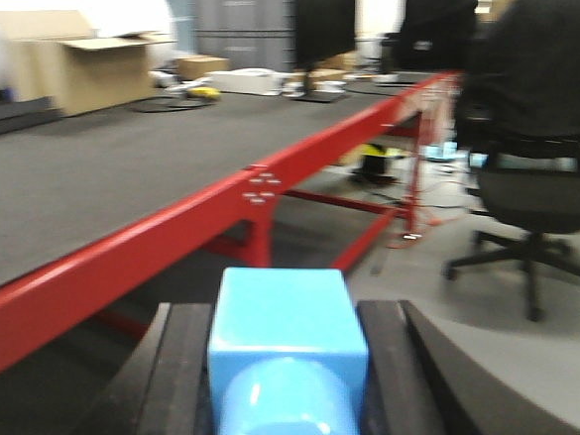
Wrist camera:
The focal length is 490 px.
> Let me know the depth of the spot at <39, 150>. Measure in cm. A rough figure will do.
114
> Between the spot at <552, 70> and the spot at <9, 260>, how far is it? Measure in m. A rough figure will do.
1.94
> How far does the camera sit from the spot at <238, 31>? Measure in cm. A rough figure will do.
245
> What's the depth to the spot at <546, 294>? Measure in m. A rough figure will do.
2.02
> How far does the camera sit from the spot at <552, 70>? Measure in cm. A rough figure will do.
190
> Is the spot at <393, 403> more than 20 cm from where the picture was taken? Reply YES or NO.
NO
